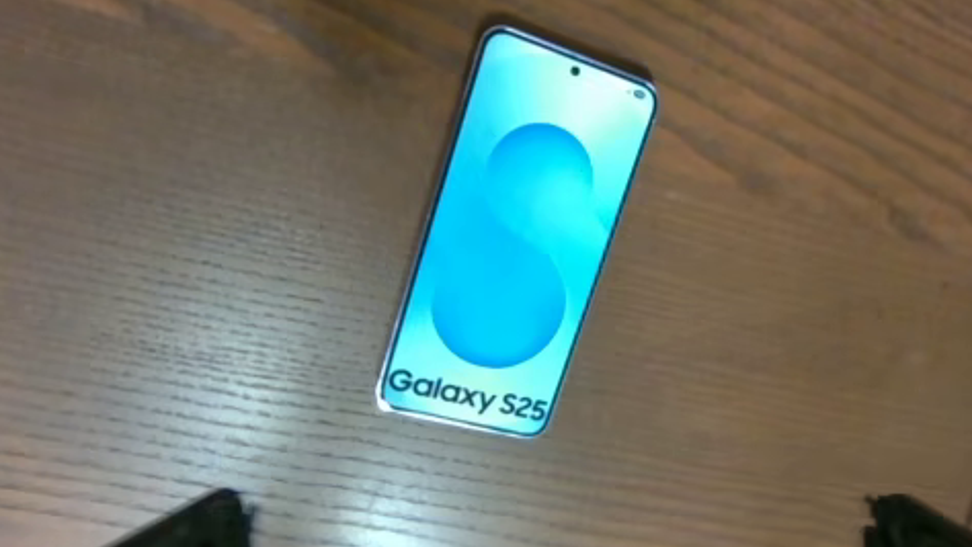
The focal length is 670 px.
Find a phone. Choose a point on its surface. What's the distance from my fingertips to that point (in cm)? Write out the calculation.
Where the fingertips would meet: at (547, 531), depth ≈ 9.5 cm
Phone: at (556, 117), depth ≈ 24.2 cm
Ahead = object depth - fingertip depth = 24.2 - 9.5 = 14.7 cm
Right of the fingertips ≈ 0.2 cm
Down from the fingertips ≈ -9.8 cm
Straight-line distance = √(ahead² + right² + down²) = √(14.7² + 0.2² + (-9.8)²) = 17.7 cm
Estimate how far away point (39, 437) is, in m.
0.230
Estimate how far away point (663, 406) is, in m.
0.296
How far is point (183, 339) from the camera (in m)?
0.234
